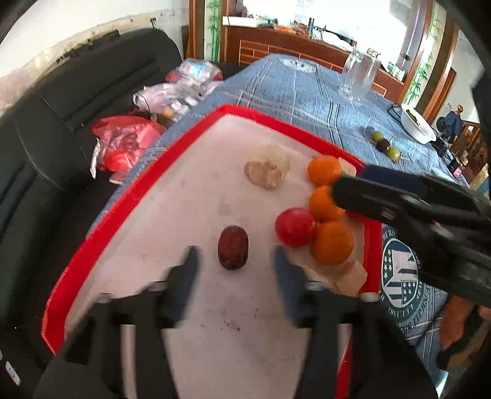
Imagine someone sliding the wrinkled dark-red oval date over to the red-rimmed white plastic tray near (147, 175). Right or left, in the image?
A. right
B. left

B

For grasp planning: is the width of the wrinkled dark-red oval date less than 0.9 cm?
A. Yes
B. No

B

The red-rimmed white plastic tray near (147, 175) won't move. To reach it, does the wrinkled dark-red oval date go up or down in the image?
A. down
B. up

B

